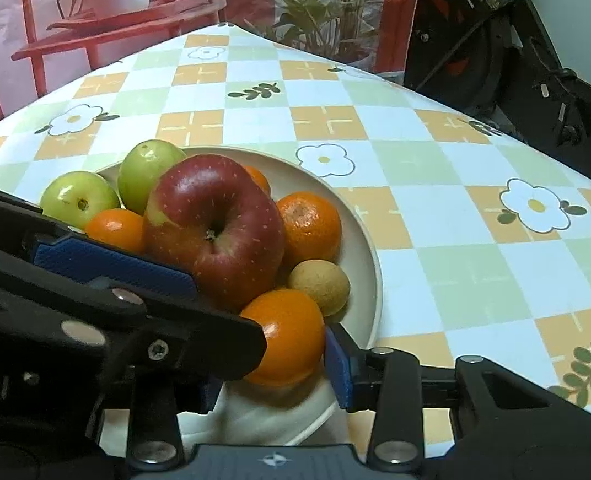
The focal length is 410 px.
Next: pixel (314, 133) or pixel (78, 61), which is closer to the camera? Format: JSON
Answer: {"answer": "pixel (314, 133)"}
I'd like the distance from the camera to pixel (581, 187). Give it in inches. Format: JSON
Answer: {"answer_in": 10.7}
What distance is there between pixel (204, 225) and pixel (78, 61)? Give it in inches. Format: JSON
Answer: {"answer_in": 30.6}
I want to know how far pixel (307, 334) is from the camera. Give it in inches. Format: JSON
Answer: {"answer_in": 5.8}
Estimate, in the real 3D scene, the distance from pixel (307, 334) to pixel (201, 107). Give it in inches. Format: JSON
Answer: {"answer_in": 9.9}
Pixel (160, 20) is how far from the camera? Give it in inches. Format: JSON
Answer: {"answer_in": 28.6}
